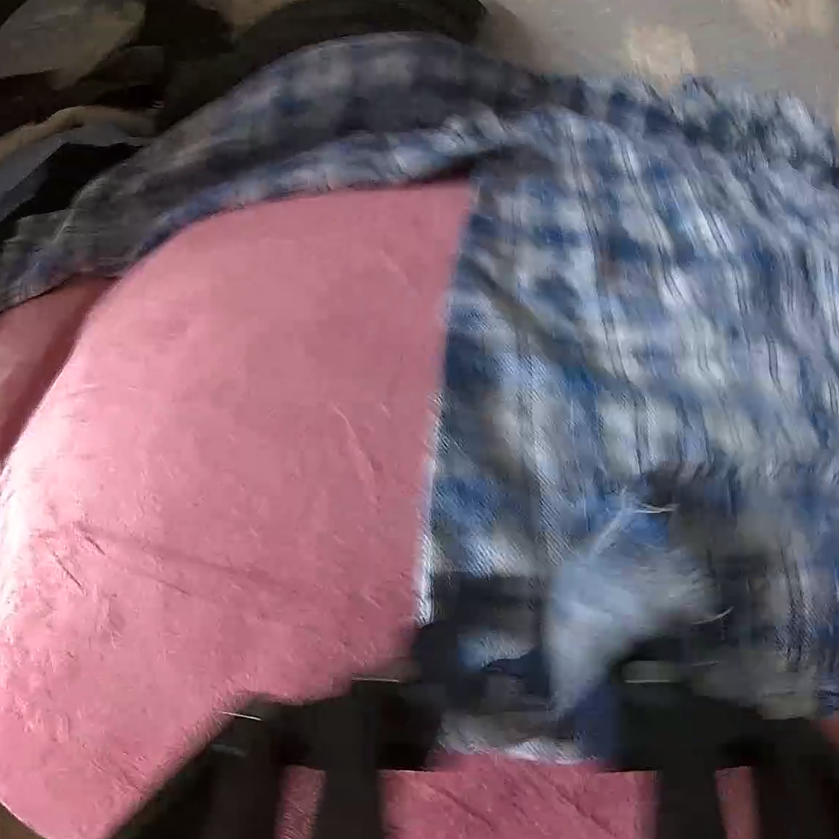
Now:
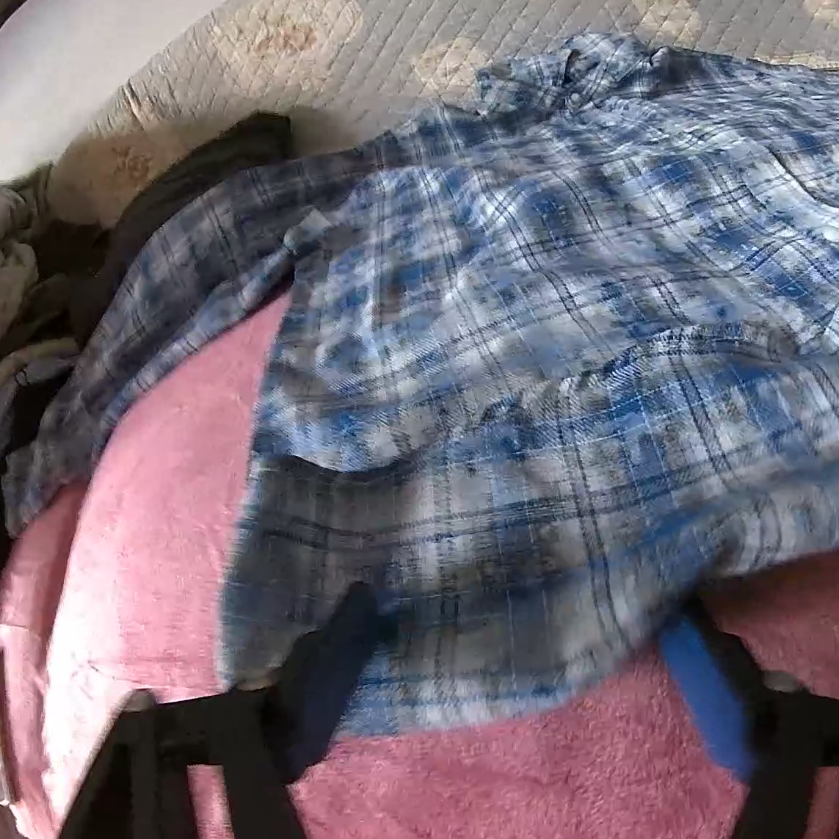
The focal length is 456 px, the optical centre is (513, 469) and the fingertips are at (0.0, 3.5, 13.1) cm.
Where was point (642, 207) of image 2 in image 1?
[822, 302]
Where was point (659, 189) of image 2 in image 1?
out of view
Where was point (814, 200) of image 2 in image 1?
out of view
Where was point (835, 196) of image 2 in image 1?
out of view
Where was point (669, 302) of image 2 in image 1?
[833, 407]
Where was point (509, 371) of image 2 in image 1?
[738, 411]
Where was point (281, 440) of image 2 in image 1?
[487, 360]
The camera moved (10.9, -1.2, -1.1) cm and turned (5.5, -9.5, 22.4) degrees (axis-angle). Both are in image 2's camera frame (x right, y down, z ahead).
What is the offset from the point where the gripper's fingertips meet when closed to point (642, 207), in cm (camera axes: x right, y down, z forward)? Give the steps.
Same point in image 1: (822, 302)
Lens distortion: too large to triangulate
Depth ~ 21.6 cm
Right of the camera ~ 7.2 cm
Down from the camera ~ -14.6 cm
From the fingertips = (right, down, depth) - fingertips = (7.2, -14.6, 21.6) - (0.0, 3.5, 13.1) = (7.2, -18.1, 8.5) cm
Between the fingers? no
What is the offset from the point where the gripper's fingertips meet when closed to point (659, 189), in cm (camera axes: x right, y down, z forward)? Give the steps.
Same point in image 1: out of view, so can't triangulate
Depth ~ 21.5 cm
Right of the camera ~ 8.4 cm
Down from the camera ~ -16.1 cm
From the fingertips = (right, down, depth) - fingertips = (8.4, -16.1, 21.5) - (0.0, 3.5, 13.1) = (8.4, -19.6, 8.4) cm
Between the fingers? no
